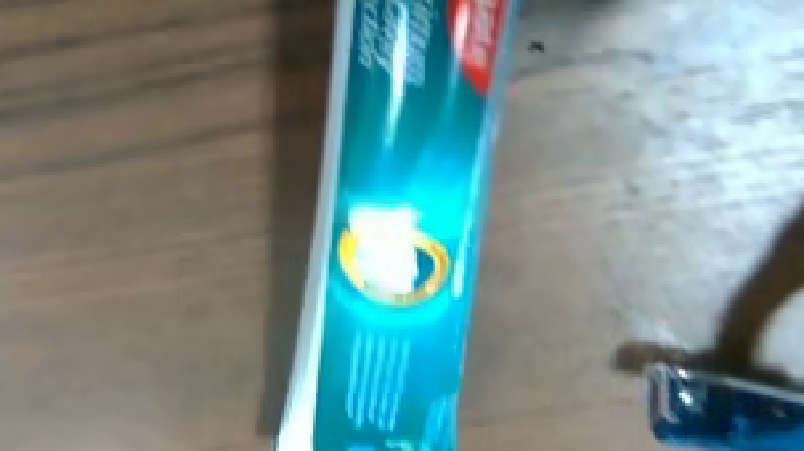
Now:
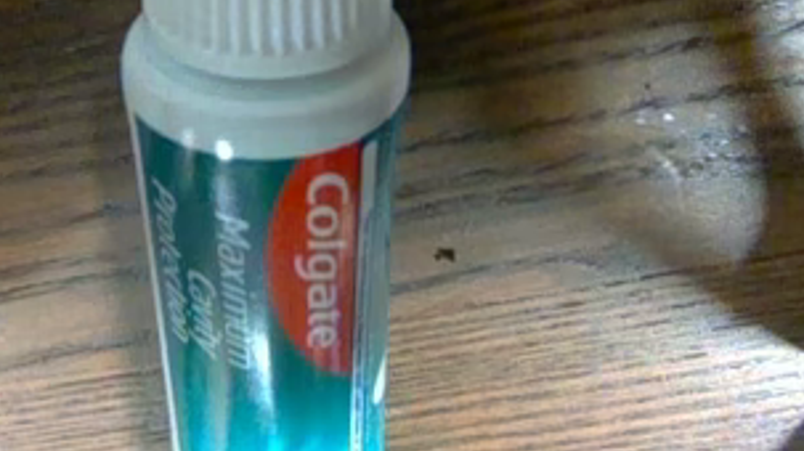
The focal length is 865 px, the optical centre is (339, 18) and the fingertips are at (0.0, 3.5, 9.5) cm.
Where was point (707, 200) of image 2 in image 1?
[738, 6]
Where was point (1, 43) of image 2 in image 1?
out of view
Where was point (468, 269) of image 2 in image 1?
[552, 61]
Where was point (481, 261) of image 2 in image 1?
[563, 54]
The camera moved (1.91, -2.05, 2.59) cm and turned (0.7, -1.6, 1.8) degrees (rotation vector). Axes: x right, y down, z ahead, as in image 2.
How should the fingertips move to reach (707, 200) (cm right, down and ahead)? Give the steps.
In image 1: (738, 6)
Lens distortion: small
Without the rotation = (738, 6) rotated by (-0.7, 1.6, -1.8) degrees = (767, 3)
Disparity in y = 3 − 200 = -197 px
Pixels from centre = 3 − 18 = -15 px
Depth = (focal length × move down − pixels from centre × move ahead) ÷ disparity = (865 × (-2.05) − (-15) × 2.59) ÷ (-197) = (-1773.25 − (-38.85)) ÷ (-197) = -1734.4 ÷ (-197) = 8.8 cm
Right of the camera = (x − centre x) × depth ÷ focal length = (707 − 339) × 8.8 ÷ 865 = 3.7 cm
Down from the camera = (y − centre y) × depth ÷ focal length = (200 − 18) × 8.8 ÷ 865 = 1.9 cm
Offset = (right, down, depth) − fingertips = (3.7, 1.9, 8.8) − (0.0, 3.5, 9.5) = (3.7, -1.6, -0.7) cm
Between the fingers? maybe
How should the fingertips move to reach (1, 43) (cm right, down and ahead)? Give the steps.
In image 1: out of view, so can't triangulate
Depth by eye ≈ 8.1 cm
Right of the camera = (x − centre x) × depth ÷ focal length = (1 − 339) × 8.1 ÷ 865 = -3.2 cm
Down from the camera = (y − centre y) × depth ÷ focal length = (43 − 18) × 8.1 ÷ 865 = 0.2 cm
Offset = (right, down, depth) − fingertips = (-3.2, 0.2, 8.1) − (0.0, 3.5, 9.5) = (-3.2, -3.3, -1.4) cm
Between the fingers? no
